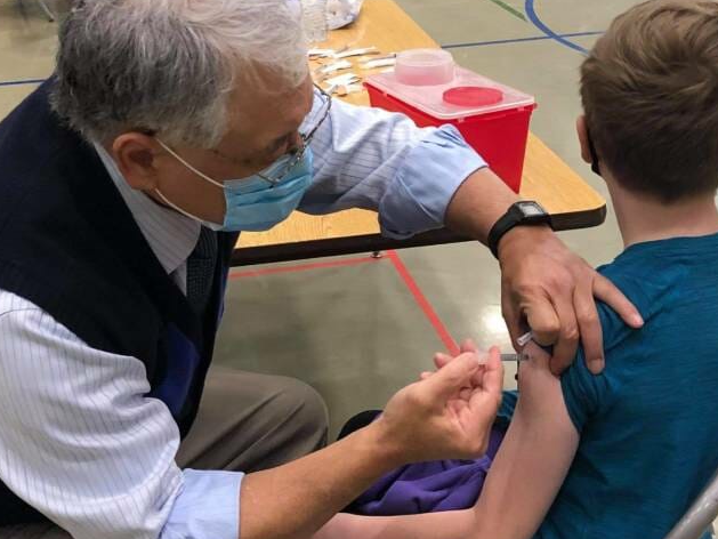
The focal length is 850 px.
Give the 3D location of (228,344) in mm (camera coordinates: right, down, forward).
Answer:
(-393, 226, 2561)

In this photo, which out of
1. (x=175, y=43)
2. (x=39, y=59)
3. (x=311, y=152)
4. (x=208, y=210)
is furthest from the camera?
(x=39, y=59)

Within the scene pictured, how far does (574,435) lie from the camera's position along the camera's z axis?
1011 millimetres

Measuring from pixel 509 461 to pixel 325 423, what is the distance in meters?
0.72

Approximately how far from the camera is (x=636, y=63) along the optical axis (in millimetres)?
965

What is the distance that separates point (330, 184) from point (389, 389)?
100 centimetres

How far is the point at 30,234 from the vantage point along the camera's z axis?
0.96 m

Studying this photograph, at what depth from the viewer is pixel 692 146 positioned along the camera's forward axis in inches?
38.2

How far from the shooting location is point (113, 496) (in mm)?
969

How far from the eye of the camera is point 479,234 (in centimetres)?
141

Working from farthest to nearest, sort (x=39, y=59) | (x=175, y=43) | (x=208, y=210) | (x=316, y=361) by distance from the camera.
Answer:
1. (x=39, y=59)
2. (x=316, y=361)
3. (x=208, y=210)
4. (x=175, y=43)

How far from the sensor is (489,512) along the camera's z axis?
3.56 ft

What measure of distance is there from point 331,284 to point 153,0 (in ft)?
6.45

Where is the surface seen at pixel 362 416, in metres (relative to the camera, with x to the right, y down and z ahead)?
(0.01, 0.26, 1.49)

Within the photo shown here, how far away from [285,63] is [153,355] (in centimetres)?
41

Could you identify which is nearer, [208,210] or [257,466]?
[208,210]

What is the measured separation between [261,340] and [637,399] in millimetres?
1730

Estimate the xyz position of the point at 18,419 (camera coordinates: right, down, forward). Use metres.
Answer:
(-0.38, 0.17, 0.94)

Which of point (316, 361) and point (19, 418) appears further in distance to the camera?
point (316, 361)

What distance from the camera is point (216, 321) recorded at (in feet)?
4.32

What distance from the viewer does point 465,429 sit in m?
1.00

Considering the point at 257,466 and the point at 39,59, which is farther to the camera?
the point at 39,59

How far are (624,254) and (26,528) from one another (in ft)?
2.95
